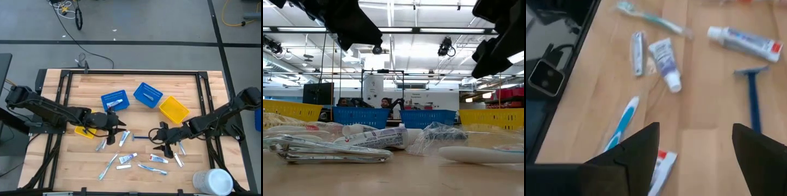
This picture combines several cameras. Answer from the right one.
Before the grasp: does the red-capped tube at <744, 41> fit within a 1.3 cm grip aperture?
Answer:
Nope
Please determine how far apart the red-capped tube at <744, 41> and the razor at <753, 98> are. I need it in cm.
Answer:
Estimated: 8 cm.
